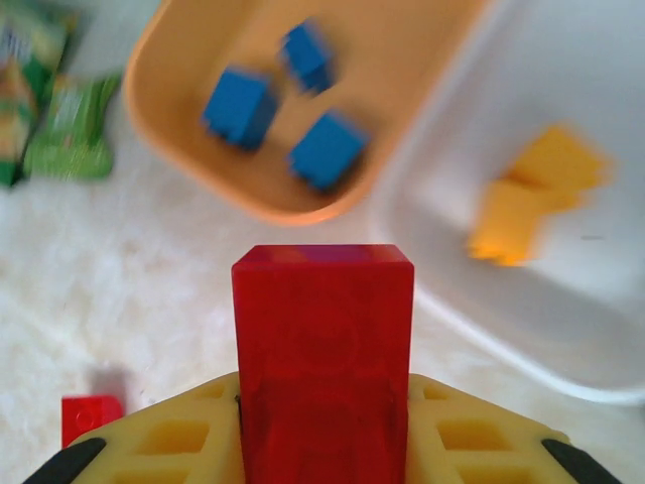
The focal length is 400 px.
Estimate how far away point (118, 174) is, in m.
0.299
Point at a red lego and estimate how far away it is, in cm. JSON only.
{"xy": [324, 342], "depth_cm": 6.6}
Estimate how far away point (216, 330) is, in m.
0.274
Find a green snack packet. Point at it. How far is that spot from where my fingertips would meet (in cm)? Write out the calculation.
Where the fingertips would meet: pixel (325, 396), depth: about 9.3 cm
Green snack packet: pixel (59, 130), depth: about 29.3 cm
Ahead = object depth - fingertip depth = 29.3 - 9.3 = 20.0 cm
Right of the fingertips: about -19.7 cm
Down from the fingertips: about -12.2 cm
Straight-line distance = sqrt(ahead^2 + right^2 + down^2) = sqrt(20.0^2 + (-19.7)^2 + (-12.2)^2) = 30.6 cm
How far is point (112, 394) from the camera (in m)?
0.282
